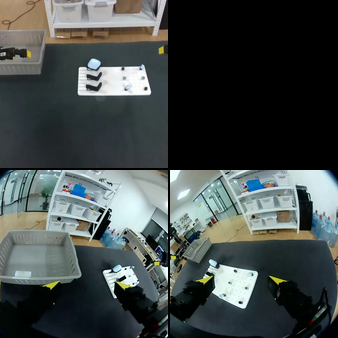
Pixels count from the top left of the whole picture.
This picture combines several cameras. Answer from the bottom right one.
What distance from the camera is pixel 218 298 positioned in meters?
0.256

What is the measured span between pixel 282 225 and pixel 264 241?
1.308 metres

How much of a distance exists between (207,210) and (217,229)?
1825 mm

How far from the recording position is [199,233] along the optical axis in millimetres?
3094

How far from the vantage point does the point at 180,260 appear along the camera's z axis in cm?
226.0

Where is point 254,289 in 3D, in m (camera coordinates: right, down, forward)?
(0.005, 0.132, 0.257)

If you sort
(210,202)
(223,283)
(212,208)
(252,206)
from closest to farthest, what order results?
1. (223,283)
2. (252,206)
3. (210,202)
4. (212,208)

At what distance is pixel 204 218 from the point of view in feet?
11.796

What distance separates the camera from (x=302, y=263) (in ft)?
0.855

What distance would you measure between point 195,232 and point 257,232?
333.5 cm

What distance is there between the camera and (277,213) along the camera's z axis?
136.3 cm

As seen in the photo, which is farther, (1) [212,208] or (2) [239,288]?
(1) [212,208]

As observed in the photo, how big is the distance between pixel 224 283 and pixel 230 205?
3.662 m

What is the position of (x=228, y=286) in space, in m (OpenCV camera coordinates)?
(-0.105, 0.139, 0.283)

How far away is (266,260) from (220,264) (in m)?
0.256

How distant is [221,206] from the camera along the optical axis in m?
2.971

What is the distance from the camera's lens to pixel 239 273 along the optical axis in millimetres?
312

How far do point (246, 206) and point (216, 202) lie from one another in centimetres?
286.5

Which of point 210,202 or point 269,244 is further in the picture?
point 210,202

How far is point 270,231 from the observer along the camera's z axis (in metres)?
1.601

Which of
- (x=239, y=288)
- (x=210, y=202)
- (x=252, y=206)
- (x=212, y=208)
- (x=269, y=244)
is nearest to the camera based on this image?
(x=239, y=288)

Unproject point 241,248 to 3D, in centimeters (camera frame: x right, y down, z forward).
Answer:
(-7.0, -3.4, 42.5)

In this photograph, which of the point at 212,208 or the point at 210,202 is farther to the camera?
the point at 212,208
